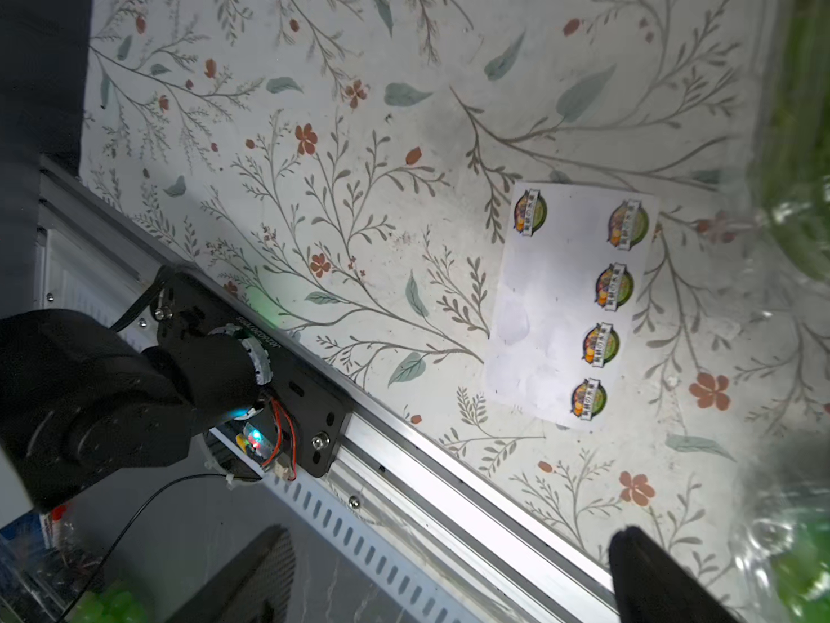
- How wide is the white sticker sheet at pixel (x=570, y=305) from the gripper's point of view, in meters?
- around 0.07 meters
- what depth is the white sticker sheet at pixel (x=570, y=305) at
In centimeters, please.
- around 21 centimeters
